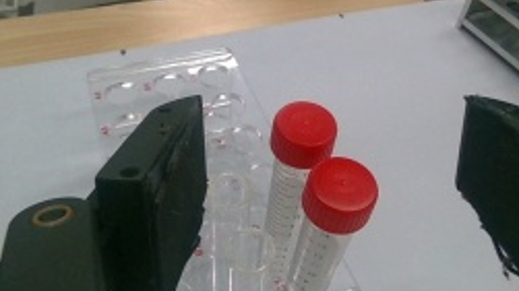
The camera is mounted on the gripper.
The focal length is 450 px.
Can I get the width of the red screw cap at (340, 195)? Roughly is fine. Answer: approximately 2 centimeters
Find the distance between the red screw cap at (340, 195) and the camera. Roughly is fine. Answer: approximately 13 centimeters
